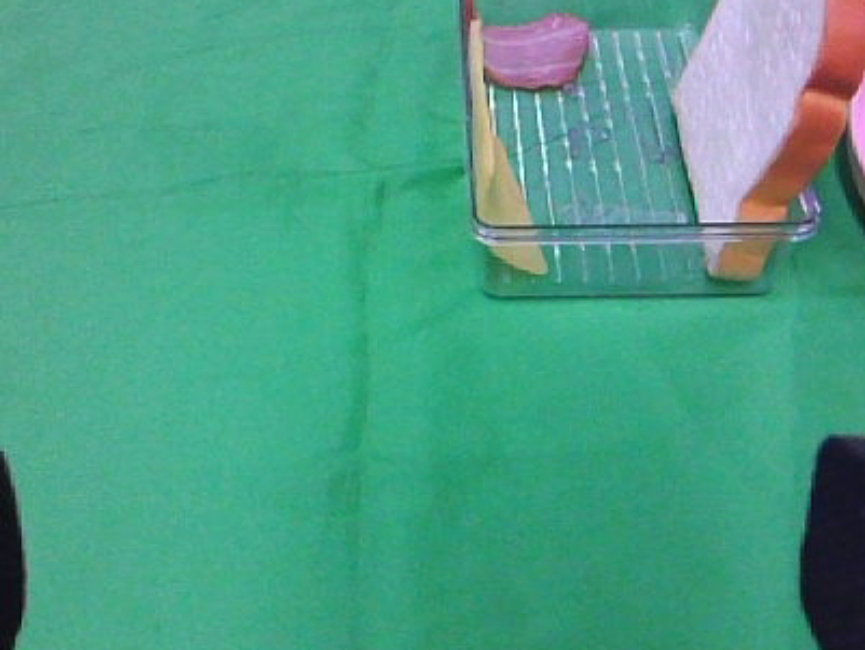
Seen from the camera, the bread slice at 775,68 lies at a depth of 15.6 in.
The lateral correction needed for the bread slice at 775,68 is to the right.
